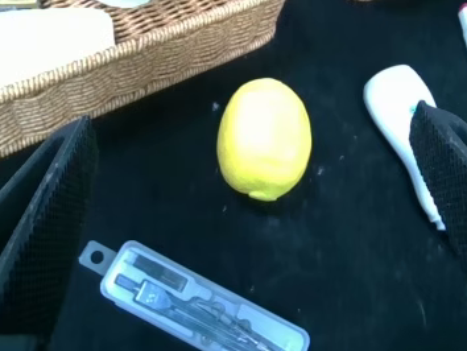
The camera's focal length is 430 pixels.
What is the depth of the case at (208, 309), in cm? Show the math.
Real size ≈ 3.7 cm
Opposite edges: (190, 345), (220, 287)
Size in the image = √((220 - 190)² + (345 - 287)²) = 65 px
Depth = focal length × real size / size in the image = 430 × 3.7 / 65 = 24.5 cm
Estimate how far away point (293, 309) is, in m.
0.270
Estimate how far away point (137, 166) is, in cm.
29.3
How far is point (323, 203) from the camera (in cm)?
30.4
